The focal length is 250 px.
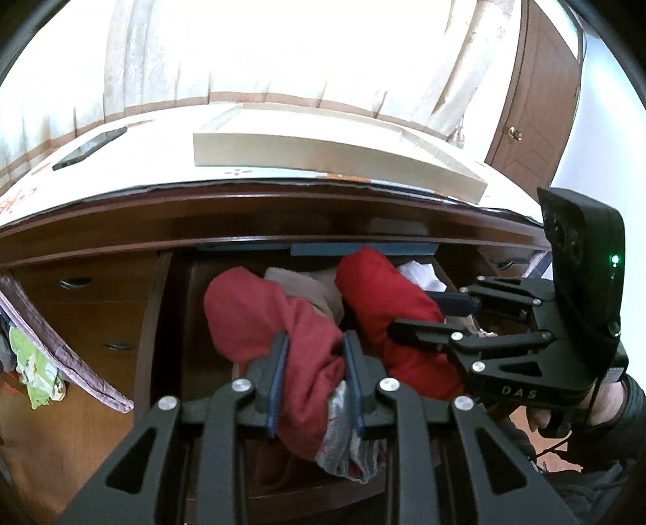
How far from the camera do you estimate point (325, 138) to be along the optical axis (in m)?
0.29

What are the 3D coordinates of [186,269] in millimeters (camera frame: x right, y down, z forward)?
(-147, -7, 253)

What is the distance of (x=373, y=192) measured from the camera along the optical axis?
187 millimetres

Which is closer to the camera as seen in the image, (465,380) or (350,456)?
(350,456)

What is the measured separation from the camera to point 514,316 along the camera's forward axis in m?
0.14

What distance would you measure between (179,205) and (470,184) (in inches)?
10.54

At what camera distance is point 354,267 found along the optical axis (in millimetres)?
185

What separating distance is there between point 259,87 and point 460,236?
0.61m

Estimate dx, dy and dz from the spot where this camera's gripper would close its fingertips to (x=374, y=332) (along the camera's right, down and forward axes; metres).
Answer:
(0.040, 0.004, 0.031)

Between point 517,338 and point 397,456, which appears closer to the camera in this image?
point 397,456

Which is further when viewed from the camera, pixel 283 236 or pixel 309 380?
pixel 283 236

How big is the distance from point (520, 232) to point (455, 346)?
30.2 centimetres

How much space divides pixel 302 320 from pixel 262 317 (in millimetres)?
20

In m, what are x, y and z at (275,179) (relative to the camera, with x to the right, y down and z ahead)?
(-0.028, -0.068, 0.163)

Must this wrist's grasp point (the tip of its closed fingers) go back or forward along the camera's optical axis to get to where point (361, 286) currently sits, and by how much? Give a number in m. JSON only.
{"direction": "forward", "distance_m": 0.043}

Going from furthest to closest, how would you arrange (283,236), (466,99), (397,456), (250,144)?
(466,99) → (283,236) → (250,144) → (397,456)

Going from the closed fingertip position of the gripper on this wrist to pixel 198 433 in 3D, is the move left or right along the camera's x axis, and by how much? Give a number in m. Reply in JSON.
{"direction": "left", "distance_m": 0.037}

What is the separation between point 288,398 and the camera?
0.09 meters

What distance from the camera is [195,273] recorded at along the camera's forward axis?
0.28 m

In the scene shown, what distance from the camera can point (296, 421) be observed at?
7.9 cm

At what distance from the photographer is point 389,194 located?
0.630 ft

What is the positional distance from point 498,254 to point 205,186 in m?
0.47

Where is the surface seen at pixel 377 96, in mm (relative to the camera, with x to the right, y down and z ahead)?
(184, -535, 578)

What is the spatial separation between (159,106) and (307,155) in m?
0.61

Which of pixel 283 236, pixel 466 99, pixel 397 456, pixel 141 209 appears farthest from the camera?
pixel 466 99

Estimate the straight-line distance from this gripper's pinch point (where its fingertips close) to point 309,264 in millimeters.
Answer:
202

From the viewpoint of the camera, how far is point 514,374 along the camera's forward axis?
77 mm
